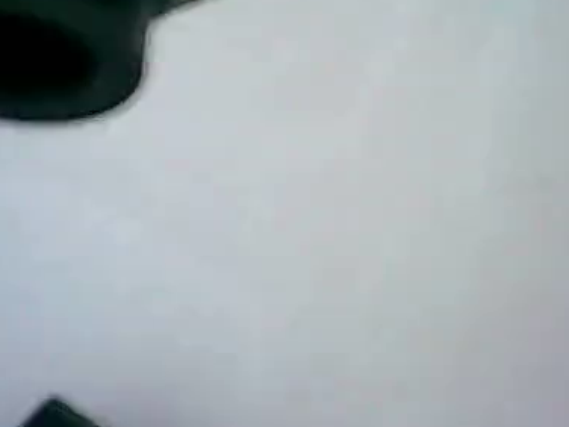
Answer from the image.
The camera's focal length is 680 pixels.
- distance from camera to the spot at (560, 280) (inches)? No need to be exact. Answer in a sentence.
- The depth of the spot at (560, 280) is 8 inches.
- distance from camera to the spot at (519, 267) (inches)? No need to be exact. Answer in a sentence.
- The depth of the spot at (519, 267) is 8 inches.
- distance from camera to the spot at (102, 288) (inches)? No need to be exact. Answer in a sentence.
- The depth of the spot at (102, 288) is 9 inches.
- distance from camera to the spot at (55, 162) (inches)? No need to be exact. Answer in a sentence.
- The depth of the spot at (55, 162) is 8 inches.
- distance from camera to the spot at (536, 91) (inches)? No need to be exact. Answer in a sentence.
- The depth of the spot at (536, 91) is 7 inches.
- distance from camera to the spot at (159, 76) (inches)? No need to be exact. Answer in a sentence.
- The depth of the spot at (159, 76) is 8 inches.
